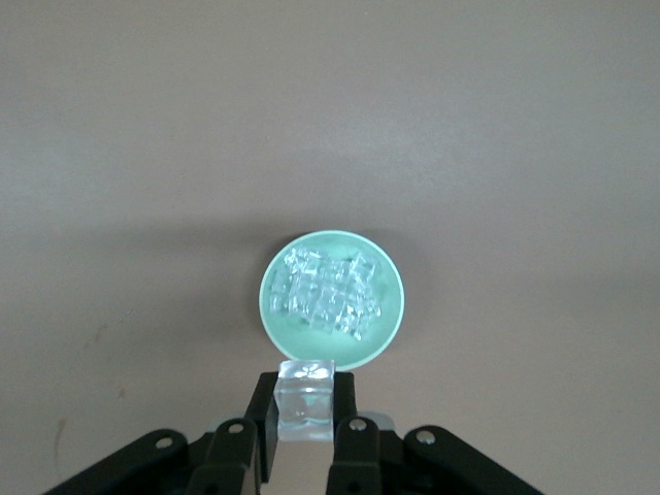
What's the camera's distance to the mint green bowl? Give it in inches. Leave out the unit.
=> 15.7
